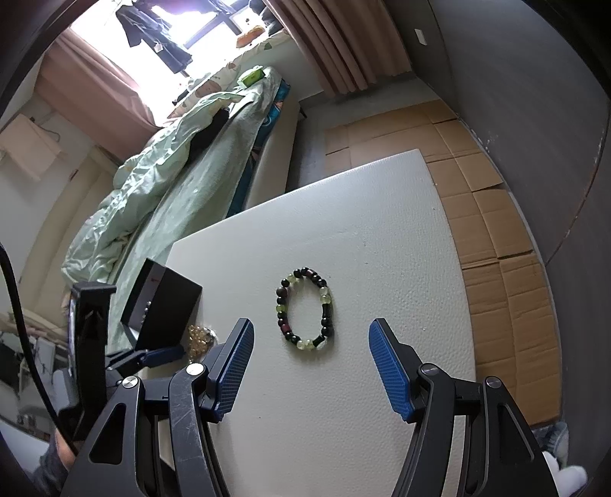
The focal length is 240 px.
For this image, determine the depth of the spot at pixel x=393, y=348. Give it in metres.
approximately 0.085 m
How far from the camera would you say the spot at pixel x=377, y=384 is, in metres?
approximately 0.137 m
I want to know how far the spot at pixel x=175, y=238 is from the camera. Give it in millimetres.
approximately 441 mm
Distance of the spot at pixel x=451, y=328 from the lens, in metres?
approximately 0.127 m
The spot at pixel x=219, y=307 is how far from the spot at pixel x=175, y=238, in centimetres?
approximately 27.9 cm
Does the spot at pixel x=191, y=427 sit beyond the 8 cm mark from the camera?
nope
